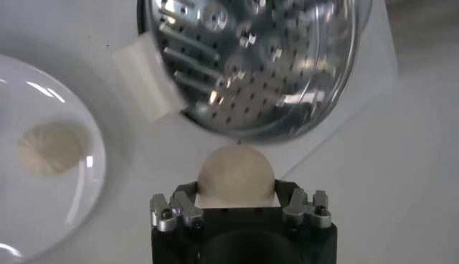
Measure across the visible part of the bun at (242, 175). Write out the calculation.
Real span: about 7.6 cm
Endpoints: (199, 175), (274, 175)
Span in the image = 274 - 199 = 75 px
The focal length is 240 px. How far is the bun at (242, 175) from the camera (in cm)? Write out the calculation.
Depth = focal length * real span / span in the image = 240 * 7.6 / 75 = 24.3 cm
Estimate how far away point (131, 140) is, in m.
0.424
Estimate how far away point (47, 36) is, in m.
0.353
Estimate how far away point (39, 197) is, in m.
0.363
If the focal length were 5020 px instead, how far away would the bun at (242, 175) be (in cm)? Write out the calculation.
Depth = focal length * real span / span in the image = 5020 * 7.6 / 75 = 508.7 cm
